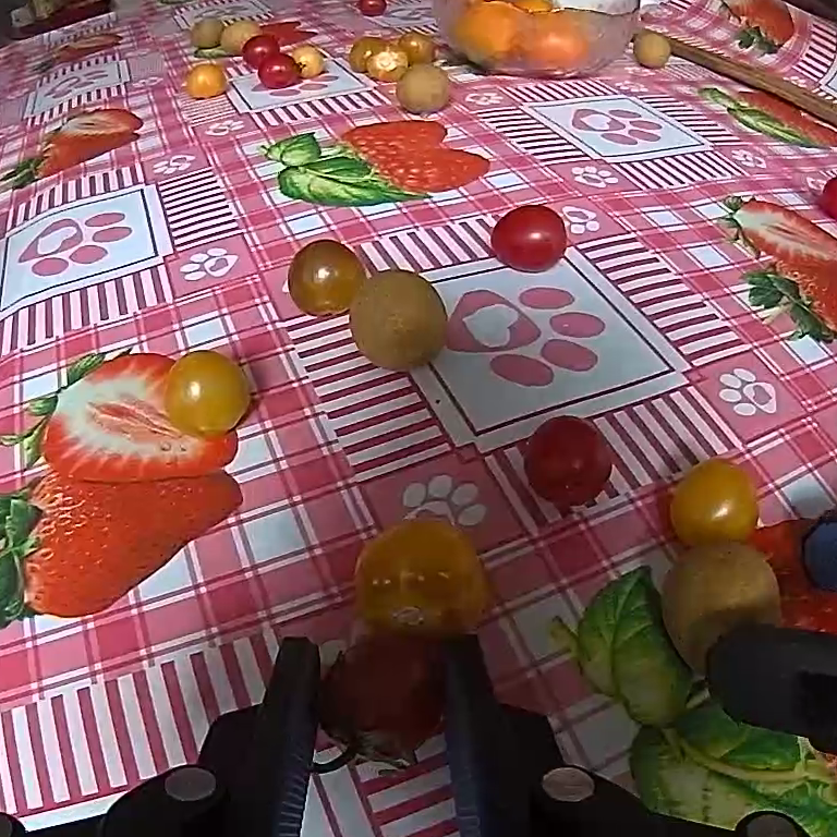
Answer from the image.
To bring the yellow-orange tomato at column 417, row 572 to the dark red tomato at column 569, row 463, should the robot move it toward the left or the right side of the image?
right

Hey, can you tell me if the dark red tomato at column 569, row 463 is narrower than 50 mm? True or false?
true

is a 40 mm opening between the fingers wide enough for the yellow-orange tomato at column 417, row 572? True or false?
true

